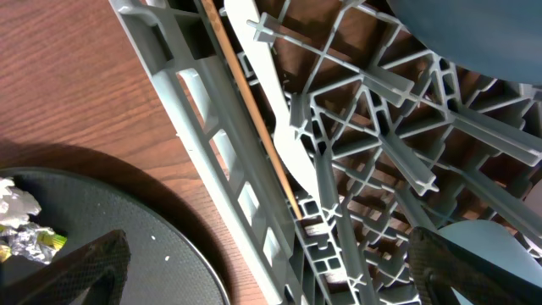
depth at the surface at (207, 14) (centimetres): 19.4
depth order the surface at (220, 138) vs the surface at (210, 202) - farther: surface at (210, 202)
nearest to cam (the surface at (168, 265)|the surface at (240, 19)): surface at (240, 19)
the surface at (143, 198) observed depth (centimetres): 28.5
the surface at (155, 275) range from camera (centimetres): 32.0
